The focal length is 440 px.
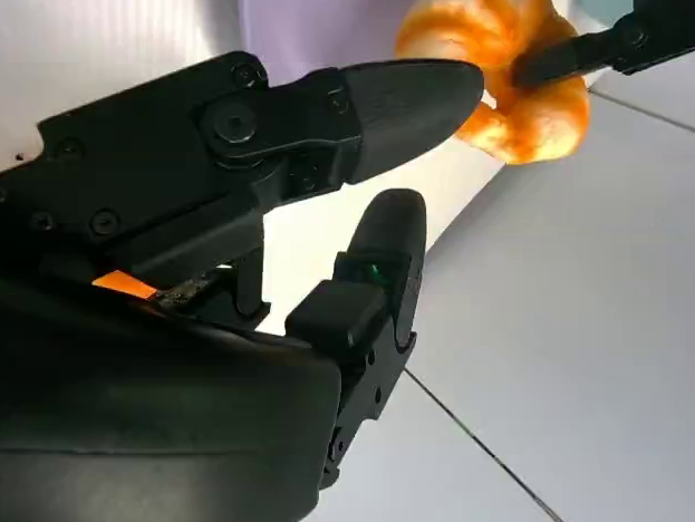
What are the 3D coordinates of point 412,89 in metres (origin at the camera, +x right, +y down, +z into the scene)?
(0.012, -0.033, 0.083)

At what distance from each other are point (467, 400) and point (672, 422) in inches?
7.28

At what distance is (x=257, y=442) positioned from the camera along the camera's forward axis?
0.197ft

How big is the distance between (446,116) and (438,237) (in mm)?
490

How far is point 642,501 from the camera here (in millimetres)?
389

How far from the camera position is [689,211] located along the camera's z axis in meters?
0.462

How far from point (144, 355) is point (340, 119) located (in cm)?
4.9

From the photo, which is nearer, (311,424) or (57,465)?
(57,465)

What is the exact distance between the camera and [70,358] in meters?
0.046

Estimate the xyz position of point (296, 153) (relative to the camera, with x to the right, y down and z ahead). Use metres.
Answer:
(-0.009, -0.018, 0.075)

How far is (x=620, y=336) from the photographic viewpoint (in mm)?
445

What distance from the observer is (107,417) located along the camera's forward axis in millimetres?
46

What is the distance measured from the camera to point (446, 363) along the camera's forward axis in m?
0.500

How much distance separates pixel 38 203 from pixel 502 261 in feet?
1.692

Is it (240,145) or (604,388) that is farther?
(604,388)

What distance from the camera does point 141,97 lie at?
6.8 cm

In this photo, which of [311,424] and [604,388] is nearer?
[311,424]
